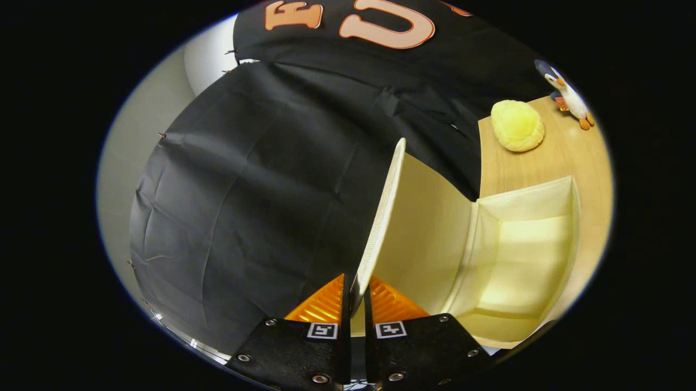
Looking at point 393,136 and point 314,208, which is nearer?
point 314,208

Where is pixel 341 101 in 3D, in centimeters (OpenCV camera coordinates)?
(-5.8, -52.5, 68.7)

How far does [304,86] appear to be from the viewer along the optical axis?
637 mm

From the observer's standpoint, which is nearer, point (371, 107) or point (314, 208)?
point (314, 208)

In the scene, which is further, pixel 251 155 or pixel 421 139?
pixel 421 139

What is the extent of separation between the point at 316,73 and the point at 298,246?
888 millimetres

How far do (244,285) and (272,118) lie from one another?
77.7cm

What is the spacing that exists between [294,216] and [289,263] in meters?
0.189

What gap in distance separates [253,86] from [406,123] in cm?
80.4

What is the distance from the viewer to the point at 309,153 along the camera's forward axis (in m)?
0.637

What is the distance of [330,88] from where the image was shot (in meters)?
0.664

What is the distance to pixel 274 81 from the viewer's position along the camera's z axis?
602mm

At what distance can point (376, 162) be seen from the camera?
686mm

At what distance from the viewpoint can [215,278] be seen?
18.87 inches

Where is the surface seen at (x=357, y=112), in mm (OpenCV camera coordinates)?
(14, -465, 709)

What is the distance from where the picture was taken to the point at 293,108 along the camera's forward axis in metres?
0.640

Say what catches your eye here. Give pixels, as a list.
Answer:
- wooden table (565, 157)
- toy bird (568, 95)
- open storage box (522, 245)
- yellow plush (517, 125)
- box lid (380, 218)

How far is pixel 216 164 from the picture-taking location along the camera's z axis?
0.550 m
